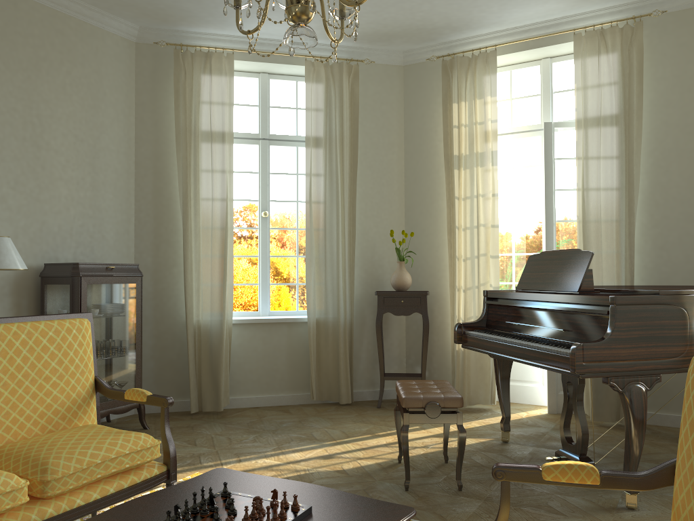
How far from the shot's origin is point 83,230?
5173mm

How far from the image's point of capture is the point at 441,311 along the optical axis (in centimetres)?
608

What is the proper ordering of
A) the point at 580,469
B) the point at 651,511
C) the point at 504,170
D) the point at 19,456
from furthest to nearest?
the point at 504,170 > the point at 651,511 > the point at 19,456 > the point at 580,469

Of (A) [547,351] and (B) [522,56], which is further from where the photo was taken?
(B) [522,56]

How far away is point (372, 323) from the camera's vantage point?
6195 mm

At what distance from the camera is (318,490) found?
2.17m

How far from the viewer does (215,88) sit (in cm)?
570

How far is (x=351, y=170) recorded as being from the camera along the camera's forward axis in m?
6.04

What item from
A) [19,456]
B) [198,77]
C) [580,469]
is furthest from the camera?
[198,77]

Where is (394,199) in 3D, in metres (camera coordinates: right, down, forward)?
(0.50, -0.64, 6.30)

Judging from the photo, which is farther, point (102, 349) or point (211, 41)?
point (211, 41)

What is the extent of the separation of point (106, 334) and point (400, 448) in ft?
8.00

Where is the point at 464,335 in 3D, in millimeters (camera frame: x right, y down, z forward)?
(881, 561, 4501)

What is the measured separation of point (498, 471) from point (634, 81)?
4.35 metres

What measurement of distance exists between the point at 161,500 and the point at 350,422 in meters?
3.24

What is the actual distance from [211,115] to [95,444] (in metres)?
3.79

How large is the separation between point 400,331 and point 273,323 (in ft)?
4.36

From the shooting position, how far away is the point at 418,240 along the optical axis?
623cm

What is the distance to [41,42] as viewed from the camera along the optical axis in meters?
4.88

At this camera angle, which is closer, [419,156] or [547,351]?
[547,351]

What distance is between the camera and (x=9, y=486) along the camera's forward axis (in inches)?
84.0

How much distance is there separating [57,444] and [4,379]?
42 cm

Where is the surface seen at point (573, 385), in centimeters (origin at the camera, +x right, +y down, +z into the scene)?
(149, 82, 395)
